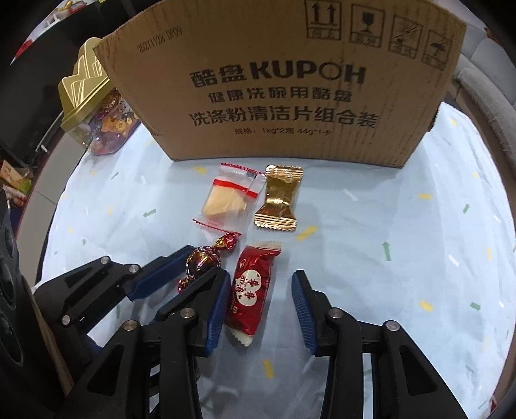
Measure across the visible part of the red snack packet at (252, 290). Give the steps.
True span ≈ 2.1 cm
Edge pixels: (232, 285), (266, 295)
Span in pixels = √((266 - 232)² + (295 - 285)²) = 35 px
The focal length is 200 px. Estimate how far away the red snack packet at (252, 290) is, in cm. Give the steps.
Distance from the camera = focal length × true span / span in pixels = 200 × 2.1 / 35 = 12.0 cm
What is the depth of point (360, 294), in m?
0.12
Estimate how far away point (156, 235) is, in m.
0.16
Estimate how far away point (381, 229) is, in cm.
12.9
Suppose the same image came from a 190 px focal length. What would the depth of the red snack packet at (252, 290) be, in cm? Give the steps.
Distance from the camera = focal length × true span / span in pixels = 190 × 2.1 / 35 = 11.4 cm
